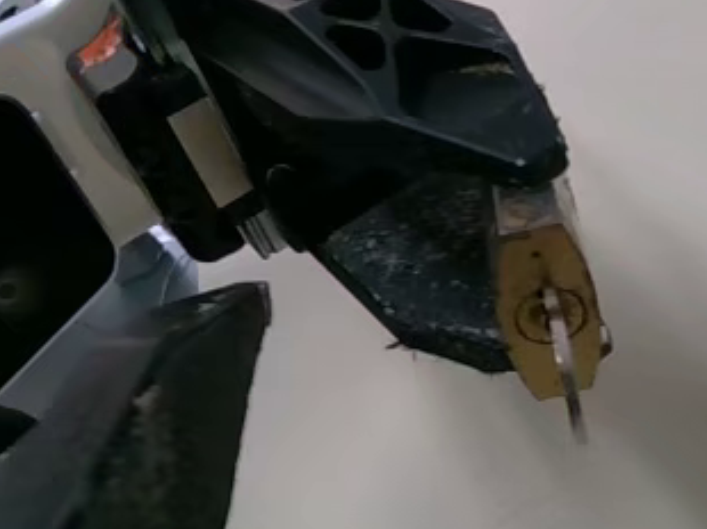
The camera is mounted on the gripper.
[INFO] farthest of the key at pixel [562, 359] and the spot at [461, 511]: The spot at [461, 511].
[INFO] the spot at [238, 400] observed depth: 9.5 cm.
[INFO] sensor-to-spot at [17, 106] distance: 15.0 cm.
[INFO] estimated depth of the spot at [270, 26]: 12.0 cm.
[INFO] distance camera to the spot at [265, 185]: 15.8 cm.
